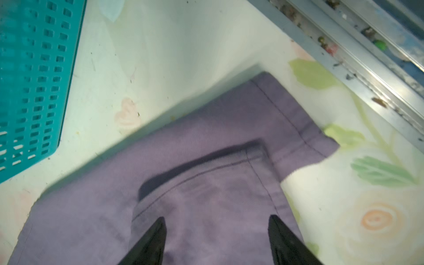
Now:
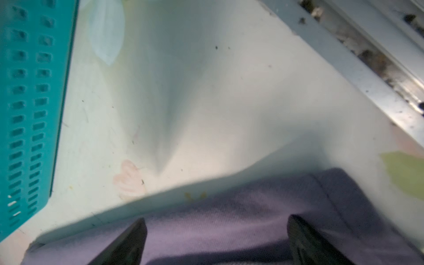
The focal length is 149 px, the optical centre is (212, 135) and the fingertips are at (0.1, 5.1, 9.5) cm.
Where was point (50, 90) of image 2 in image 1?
[66, 51]
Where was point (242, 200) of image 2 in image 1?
[210, 113]
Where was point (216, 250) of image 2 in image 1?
[192, 159]
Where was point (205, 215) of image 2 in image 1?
[185, 131]
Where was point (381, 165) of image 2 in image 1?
[290, 69]
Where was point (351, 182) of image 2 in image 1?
[276, 82]
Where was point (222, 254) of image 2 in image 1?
[196, 160]
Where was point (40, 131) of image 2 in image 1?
[56, 85]
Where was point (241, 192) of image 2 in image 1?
[209, 107]
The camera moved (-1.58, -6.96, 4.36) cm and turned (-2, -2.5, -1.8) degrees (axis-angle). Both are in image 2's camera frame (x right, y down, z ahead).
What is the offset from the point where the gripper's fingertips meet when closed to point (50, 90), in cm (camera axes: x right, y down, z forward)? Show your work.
In image 1: (66, 51)
Lens distortion: small, but non-square pixels can throw off triangulation
Depth ≈ 11.4 cm
Right of the camera ≈ -12.5 cm
Down from the camera ≈ -3.2 cm
Offset = (right, down, depth) - fingertips = (-12.5, -3.2, 11.4) - (0.1, 5.1, 9.5) = (-12.6, -8.3, 1.9) cm
Between the fingers? no
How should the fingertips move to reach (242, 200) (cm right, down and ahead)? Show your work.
In image 1: (210, 113)
Lens distortion: small
Without the rotation = (210, 113) rotated by (2, 2.5, 1.8) degrees = (217, 108)
Parallax in y = 108 - 200 = -92 px
Pixels from centre = 108 - 135 = -27 px
Depth = (focal length × move down - pixels from centre × move ahead) / parallax = (149 × (-6.96) - (-27) × 4.36) / (-92) = (-1037.04 - (-117.72)) / (-92) = -919.32 / (-92) = 10.0 cm
Right of the camera ≈ 2.0 cm
Down from the camera ≈ 4.1 cm
Offset = (right, down, depth) - fingertips = (2.0, 4.1, 10.0) - (0.1, 5.1, 9.5) = (1.9, -1.0, 0.5) cm
Between the fingers? maybe
